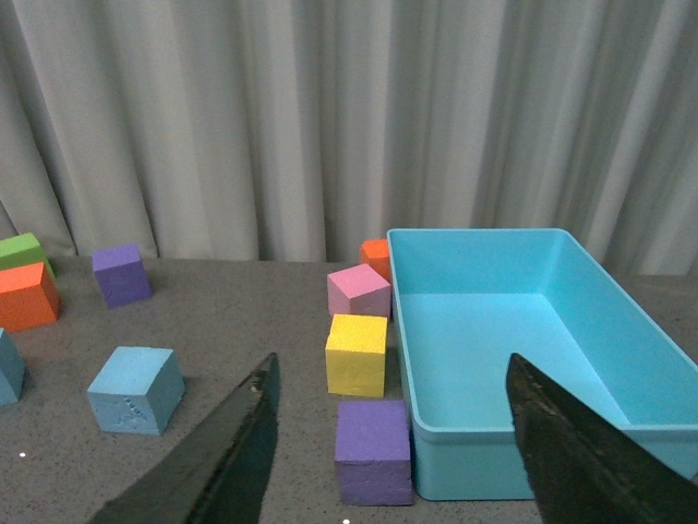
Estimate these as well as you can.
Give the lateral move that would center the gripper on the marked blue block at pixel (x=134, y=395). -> 8.0 inches to the left
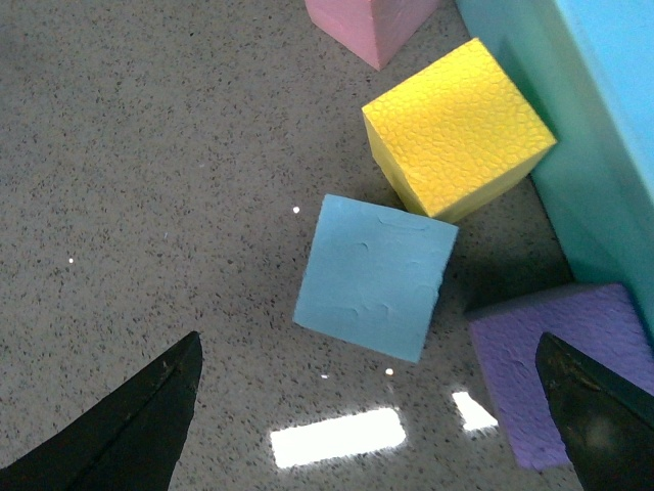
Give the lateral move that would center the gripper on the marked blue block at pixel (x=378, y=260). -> 0.5 inches to the right
